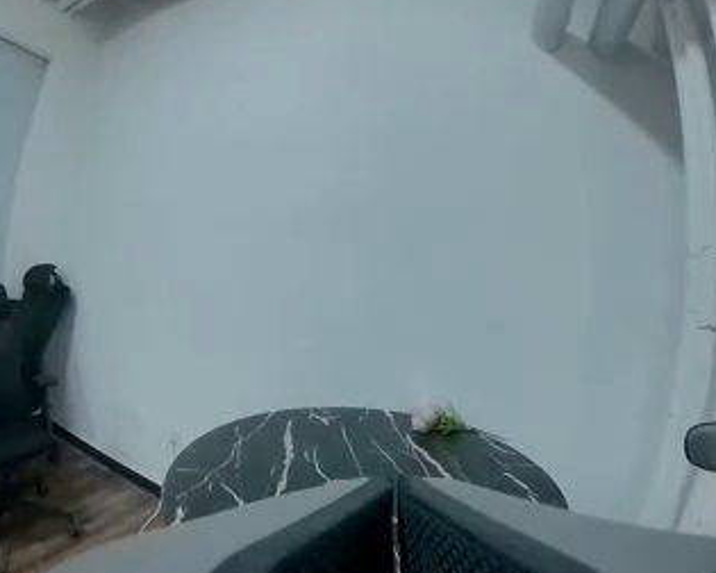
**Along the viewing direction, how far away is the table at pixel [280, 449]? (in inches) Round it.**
30 in.

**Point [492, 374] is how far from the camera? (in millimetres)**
1034 mm.

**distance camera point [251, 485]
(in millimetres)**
576 mm.

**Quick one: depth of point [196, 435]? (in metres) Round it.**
1.43 m.

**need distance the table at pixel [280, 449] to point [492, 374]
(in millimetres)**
686 mm.

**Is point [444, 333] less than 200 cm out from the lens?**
Yes.

